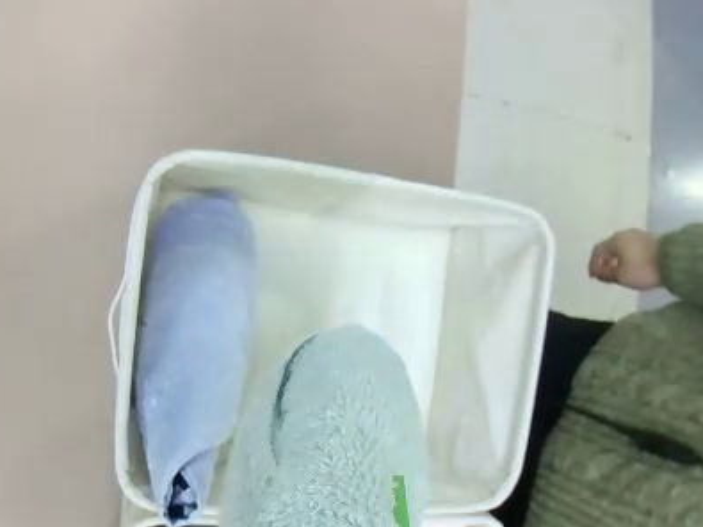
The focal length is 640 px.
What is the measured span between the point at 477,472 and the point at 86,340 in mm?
322

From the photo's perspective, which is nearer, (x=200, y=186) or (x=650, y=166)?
(x=200, y=186)

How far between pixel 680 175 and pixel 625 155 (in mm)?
256

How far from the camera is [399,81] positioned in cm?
55.2

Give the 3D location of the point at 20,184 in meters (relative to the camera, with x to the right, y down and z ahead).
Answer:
(-0.256, -0.068, 0.457)

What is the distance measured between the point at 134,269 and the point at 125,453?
11.0cm

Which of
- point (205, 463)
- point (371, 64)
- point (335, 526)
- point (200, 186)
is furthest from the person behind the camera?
point (371, 64)

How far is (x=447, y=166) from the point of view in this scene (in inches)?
22.30

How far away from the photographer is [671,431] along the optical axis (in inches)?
18.93

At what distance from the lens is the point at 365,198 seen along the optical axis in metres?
0.445

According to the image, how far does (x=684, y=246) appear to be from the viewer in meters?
0.566

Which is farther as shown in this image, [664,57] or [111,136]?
[664,57]

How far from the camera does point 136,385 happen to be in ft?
1.231

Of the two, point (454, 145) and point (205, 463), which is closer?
point (205, 463)

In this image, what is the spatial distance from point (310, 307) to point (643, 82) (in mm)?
1597

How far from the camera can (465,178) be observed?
1.540 m

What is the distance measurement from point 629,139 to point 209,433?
1679 millimetres

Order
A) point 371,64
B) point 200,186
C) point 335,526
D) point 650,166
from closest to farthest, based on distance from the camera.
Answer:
point 335,526, point 200,186, point 371,64, point 650,166

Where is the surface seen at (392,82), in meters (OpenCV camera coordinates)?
(0.036, -0.158, 0.550)

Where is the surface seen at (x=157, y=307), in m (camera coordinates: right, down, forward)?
(-0.126, 0.027, 0.406)

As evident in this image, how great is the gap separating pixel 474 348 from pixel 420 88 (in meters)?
0.231

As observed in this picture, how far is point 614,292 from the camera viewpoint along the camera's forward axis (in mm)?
1699

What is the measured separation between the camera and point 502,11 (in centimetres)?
156.5
